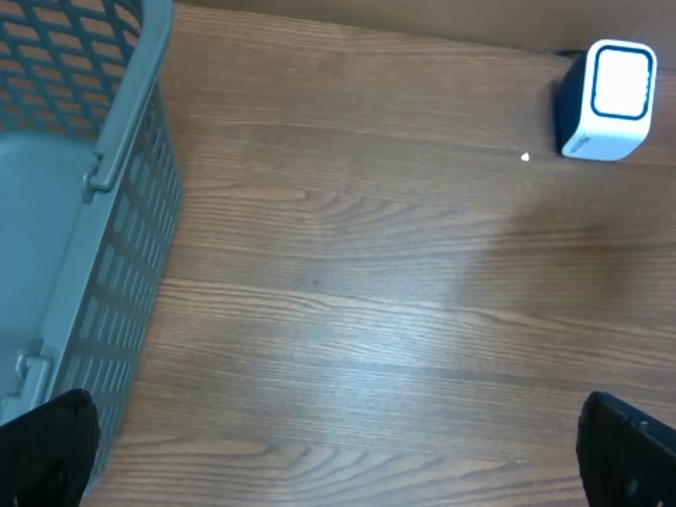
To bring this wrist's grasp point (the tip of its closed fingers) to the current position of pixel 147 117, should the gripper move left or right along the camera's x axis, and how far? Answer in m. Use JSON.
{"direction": "left", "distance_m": 0.131}

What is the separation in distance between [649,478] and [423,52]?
644 mm

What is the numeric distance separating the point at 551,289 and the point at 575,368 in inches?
3.68

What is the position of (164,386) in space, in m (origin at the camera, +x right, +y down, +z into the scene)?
(-0.183, 0.140, 0.477)

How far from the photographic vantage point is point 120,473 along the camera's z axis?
17.74 inches

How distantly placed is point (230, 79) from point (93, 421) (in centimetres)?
56.6

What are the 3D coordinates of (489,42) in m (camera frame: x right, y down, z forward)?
(0.213, -0.296, 0.643)

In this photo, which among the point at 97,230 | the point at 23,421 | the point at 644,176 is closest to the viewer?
the point at 23,421

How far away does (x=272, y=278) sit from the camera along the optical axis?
520 millimetres

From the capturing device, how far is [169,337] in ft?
1.612

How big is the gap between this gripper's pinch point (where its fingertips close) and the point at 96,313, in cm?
25.7

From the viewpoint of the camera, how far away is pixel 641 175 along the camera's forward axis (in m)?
0.607

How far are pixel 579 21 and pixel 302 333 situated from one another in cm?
53.5

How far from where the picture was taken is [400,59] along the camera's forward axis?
62.2 cm

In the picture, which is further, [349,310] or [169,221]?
[349,310]

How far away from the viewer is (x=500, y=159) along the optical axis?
0.593m

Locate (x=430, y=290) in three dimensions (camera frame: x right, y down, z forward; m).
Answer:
(0.107, 0.043, 0.534)

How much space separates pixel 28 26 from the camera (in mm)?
362

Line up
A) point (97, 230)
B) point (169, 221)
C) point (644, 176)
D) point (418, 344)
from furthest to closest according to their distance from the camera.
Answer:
1. point (644, 176)
2. point (418, 344)
3. point (169, 221)
4. point (97, 230)

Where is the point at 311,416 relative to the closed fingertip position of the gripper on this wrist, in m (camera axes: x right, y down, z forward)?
(-0.026, 0.138, 0.388)

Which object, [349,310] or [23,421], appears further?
[349,310]

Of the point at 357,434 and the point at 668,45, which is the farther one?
the point at 668,45

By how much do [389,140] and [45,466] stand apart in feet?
1.810

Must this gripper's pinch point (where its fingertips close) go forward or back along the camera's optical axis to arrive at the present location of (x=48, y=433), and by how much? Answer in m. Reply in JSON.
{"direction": "back", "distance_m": 0.017}

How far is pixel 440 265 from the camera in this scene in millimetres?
544

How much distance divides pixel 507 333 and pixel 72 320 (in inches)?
17.73

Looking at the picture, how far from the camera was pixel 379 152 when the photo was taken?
0.579 meters
